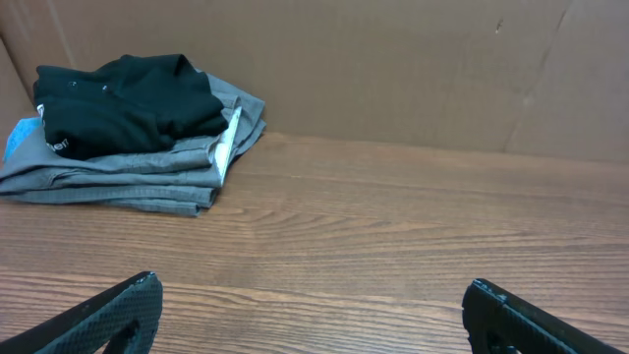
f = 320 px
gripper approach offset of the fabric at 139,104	33.5 centimetres
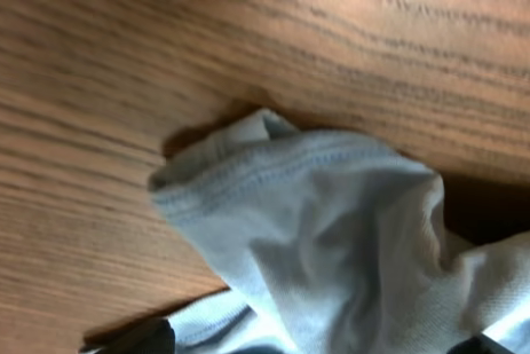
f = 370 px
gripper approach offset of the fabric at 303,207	4.0 centimetres
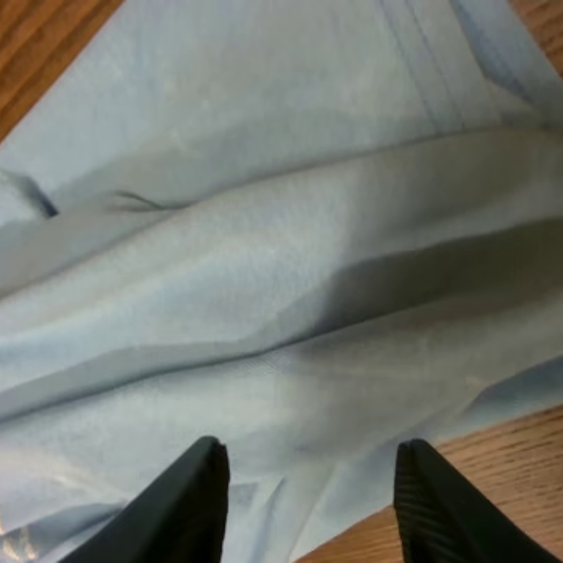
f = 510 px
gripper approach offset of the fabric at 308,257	7.1 centimetres
